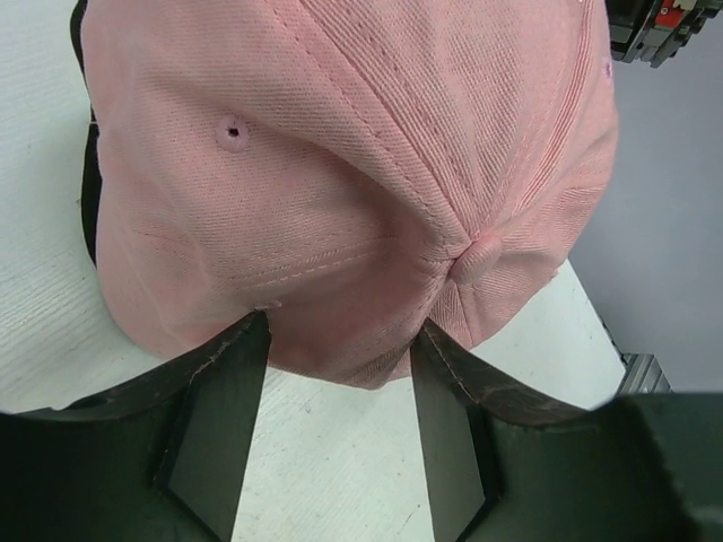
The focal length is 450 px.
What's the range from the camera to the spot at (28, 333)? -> 0.235 meters.
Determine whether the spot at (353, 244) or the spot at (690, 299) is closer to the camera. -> The spot at (353, 244) is closer.
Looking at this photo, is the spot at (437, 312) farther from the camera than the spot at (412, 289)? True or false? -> true
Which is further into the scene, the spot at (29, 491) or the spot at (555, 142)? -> The spot at (555, 142), it's more distant.
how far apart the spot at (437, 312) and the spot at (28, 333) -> The distance is about 0.222 meters.
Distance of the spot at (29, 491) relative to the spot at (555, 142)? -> Around 0.126 meters.
